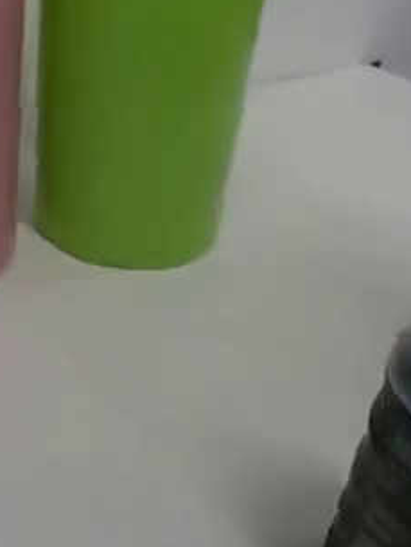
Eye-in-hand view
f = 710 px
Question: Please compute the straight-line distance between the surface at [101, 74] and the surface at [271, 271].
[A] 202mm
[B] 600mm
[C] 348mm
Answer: [A] 202mm

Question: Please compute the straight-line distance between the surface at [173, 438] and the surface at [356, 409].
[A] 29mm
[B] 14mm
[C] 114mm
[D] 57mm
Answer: [C] 114mm

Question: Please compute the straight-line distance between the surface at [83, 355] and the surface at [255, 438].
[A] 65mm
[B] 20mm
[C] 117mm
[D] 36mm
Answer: [C] 117mm

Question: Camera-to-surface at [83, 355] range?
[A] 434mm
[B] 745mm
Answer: [A] 434mm

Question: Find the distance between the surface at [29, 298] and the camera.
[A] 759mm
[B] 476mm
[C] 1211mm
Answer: [B] 476mm

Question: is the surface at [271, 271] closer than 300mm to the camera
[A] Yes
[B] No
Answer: [B] No

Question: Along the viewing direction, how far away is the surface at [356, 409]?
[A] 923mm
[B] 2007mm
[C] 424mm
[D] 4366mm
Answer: [C] 424mm

